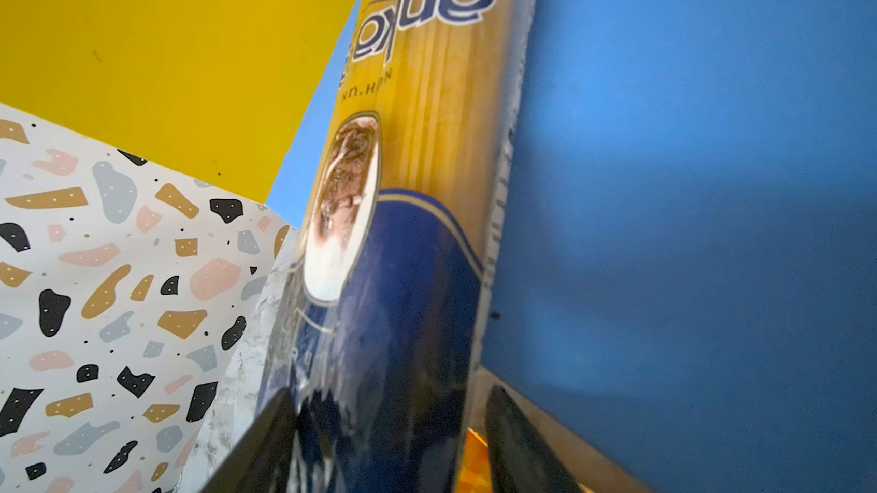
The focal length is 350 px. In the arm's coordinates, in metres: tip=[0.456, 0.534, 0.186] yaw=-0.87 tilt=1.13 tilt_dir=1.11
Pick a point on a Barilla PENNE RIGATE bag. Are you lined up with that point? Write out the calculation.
Barilla PENNE RIGATE bag: at (355, 327)
Where the gripper would land, going straight down: (386, 404)
Offset right in the picture ~ 0.012 m, ignoring height (the point only appears left of the landing spot because of the viewpoint)
Offset up in the picture ~ 0.014 m
Picture right, in the arm's axes = (cos(yaw), sin(yaw)) = (cos(-0.87), sin(-0.87)) = (0.645, -0.764)
Picture up, in the arm's axes = (-sin(yaw), cos(yaw)) = (0.764, 0.645)
Move = offset right * picture right + offset up * picture up = 0.012 * (0.645, -0.764) + 0.014 * (0.764, 0.645) = (0.018, 0.000) m
New position = tip + move = (0.456, 0.534) + (0.018, 0.000) = (0.474, 0.534) m
Distance to move = sqrt(0.018**2 + 0.000**2) = 0.018 m
Lined up (within 0.02 m)? 0.018 < 0.02, so yes
